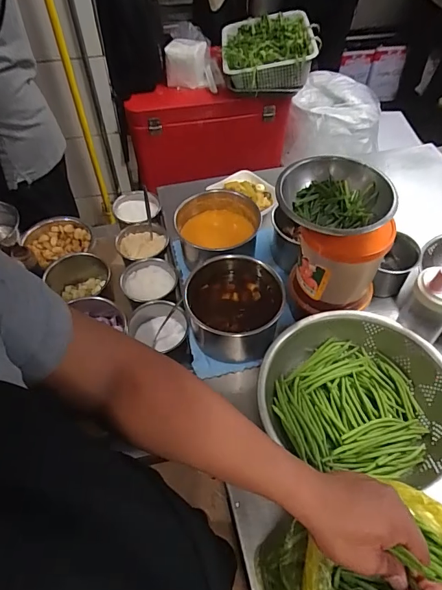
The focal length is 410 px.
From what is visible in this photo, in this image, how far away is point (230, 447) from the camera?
1.393 ft

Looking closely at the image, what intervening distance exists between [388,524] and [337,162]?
49.9 cm

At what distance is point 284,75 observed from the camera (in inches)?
60.31

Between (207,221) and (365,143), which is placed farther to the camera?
(365,143)

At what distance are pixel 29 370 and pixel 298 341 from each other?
48.7 centimetres

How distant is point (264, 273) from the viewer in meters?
0.760

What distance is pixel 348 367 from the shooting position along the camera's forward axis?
27.61 inches

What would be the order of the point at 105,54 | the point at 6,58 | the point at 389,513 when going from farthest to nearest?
the point at 105,54 > the point at 6,58 > the point at 389,513

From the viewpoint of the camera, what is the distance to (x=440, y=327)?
0.702m

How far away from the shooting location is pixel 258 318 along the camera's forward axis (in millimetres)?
715

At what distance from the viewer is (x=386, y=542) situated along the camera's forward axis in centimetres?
40.5

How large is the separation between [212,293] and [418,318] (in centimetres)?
37.5

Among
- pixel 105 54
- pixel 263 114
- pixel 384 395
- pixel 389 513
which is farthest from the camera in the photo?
pixel 263 114

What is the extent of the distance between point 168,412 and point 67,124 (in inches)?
59.66

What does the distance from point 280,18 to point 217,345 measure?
5.187 feet

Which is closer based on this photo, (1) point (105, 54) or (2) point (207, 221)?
(2) point (207, 221)

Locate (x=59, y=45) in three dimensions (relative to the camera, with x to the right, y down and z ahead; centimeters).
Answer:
(-53.5, -82.6, 136.6)

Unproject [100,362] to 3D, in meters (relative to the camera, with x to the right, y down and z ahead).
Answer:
(-0.113, 0.063, 0.387)

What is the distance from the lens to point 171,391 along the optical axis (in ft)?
1.362

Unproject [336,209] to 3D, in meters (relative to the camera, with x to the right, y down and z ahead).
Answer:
(0.180, -0.134, 0.647)

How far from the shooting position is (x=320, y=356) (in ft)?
2.353

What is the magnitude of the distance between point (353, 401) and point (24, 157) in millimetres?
945

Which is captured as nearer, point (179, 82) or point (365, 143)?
point (179, 82)
